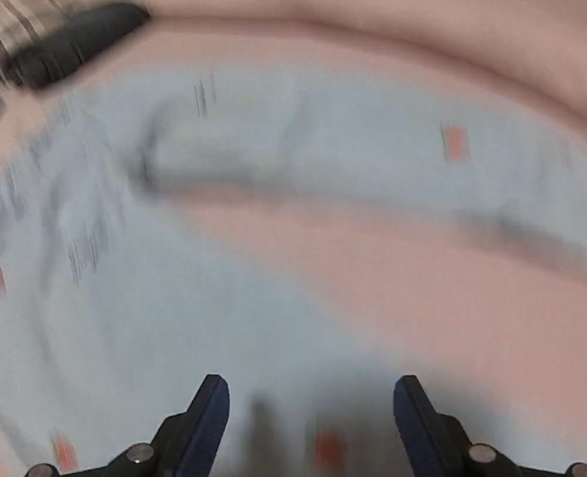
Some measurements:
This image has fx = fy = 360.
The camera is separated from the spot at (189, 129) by 222 mm.
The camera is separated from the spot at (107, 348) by 157 mm.
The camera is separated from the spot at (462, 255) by 178 mm.
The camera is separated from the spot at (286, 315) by 162 mm.
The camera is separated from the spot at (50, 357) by 156 mm.
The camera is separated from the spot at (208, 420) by 92 mm.
